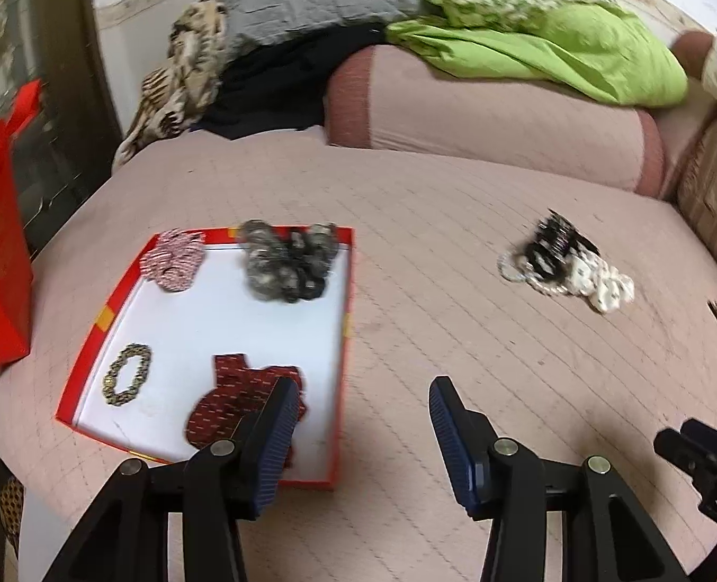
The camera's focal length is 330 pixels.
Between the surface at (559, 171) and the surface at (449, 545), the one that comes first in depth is the surface at (449, 545).
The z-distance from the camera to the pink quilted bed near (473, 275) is 0.340 metres.
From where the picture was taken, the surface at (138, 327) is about 0.285 metres away.
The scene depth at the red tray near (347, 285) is 0.322 metres.
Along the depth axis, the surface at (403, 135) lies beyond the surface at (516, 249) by 0.219 metres.
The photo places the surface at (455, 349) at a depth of 0.275 metres.
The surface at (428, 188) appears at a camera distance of 0.469 metres.
